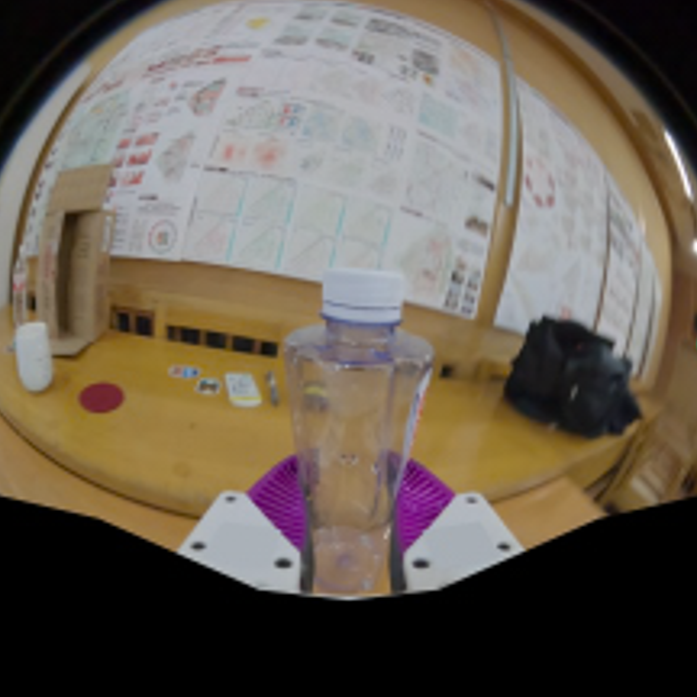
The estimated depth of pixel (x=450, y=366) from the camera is eighty-five centimetres.
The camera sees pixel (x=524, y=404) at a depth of sixty-seven centimetres.
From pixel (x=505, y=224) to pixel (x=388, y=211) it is forty-two centimetres.
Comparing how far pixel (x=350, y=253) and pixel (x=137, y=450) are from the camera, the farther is pixel (x=350, y=253).
